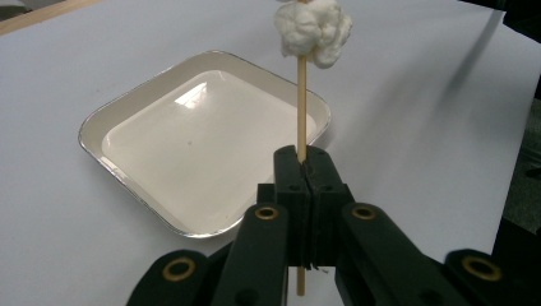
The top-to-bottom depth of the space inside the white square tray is 1.5cm.
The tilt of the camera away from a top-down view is 39°.
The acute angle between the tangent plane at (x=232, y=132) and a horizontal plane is 1°.
